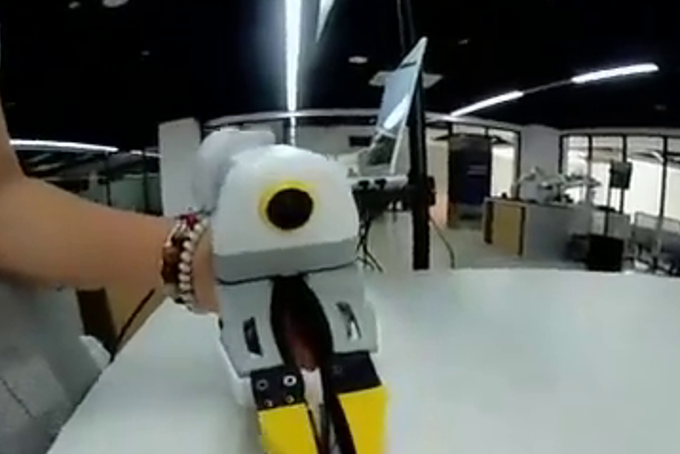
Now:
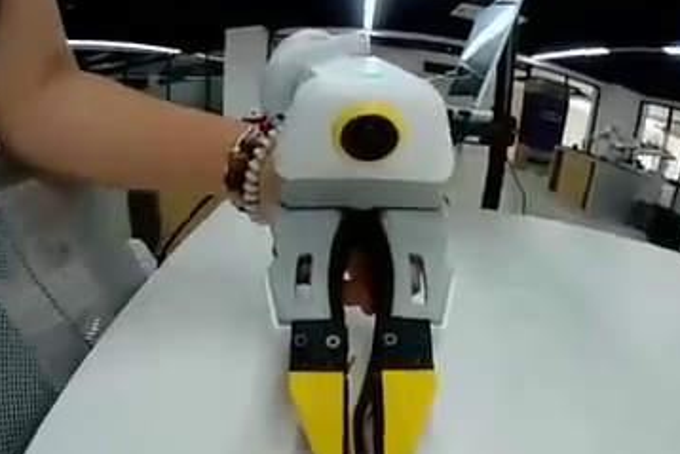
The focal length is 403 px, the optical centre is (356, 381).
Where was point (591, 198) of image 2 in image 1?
[526, 242]
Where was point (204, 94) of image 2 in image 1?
[142, 191]
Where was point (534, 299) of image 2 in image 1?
[469, 340]
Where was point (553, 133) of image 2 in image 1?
[481, 186]
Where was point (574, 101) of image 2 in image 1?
[497, 150]
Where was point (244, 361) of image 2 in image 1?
[197, 435]
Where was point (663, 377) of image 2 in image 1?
[607, 382]
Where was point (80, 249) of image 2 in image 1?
[38, 346]
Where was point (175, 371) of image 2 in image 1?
[135, 450]
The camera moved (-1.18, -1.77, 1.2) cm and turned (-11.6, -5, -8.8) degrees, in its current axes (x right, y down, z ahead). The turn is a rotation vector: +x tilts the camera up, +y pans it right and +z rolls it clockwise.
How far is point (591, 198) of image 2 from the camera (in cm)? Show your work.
Match in image 1: (526, 242)
Lens distortion: too large to triangulate
Estimated depth ≈ 390.8 cm
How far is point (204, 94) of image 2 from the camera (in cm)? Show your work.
Match in image 1: (142, 191)
Lens distortion: too large to triangulate
Estimated depth ≈ 459.0 cm
